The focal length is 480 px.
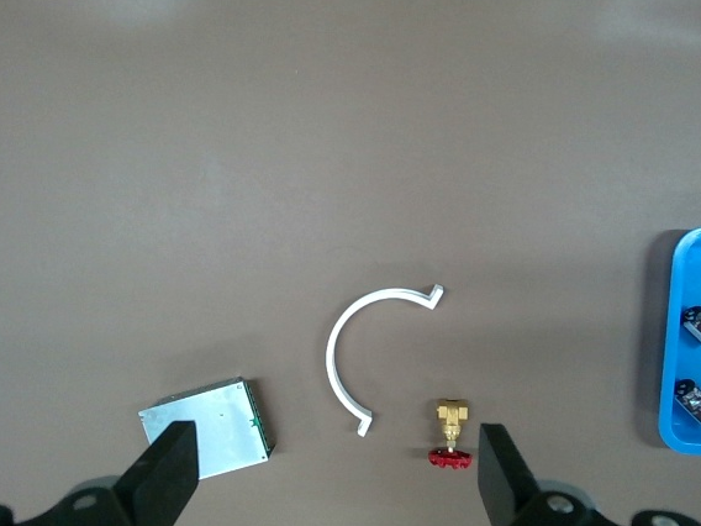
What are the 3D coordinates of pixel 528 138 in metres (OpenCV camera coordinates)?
(0.209, -0.145, 0.552)

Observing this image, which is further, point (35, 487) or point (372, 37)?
point (35, 487)

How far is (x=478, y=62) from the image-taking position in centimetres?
55.1

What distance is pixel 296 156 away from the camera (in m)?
0.57

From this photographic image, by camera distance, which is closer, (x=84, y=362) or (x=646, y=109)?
(x=646, y=109)

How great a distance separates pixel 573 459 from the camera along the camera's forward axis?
1.873 ft

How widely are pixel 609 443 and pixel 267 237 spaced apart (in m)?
0.49

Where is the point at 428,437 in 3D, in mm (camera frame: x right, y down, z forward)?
(96, 214, 580)

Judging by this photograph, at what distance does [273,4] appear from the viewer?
560 millimetres

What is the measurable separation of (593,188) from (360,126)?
0.926 ft

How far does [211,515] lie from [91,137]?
1.599ft

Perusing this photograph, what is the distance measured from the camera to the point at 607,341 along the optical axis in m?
0.56

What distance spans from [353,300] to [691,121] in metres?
0.45

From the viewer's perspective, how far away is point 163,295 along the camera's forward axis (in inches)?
23.15

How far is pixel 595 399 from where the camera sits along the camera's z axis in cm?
56.5

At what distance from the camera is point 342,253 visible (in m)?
0.57

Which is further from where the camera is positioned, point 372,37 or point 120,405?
point 120,405

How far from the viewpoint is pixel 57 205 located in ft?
1.93

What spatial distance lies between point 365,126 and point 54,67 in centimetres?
37.7

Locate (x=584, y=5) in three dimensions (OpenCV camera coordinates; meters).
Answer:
(0.270, -0.297, 0.540)

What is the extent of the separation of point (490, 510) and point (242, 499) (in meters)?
0.55
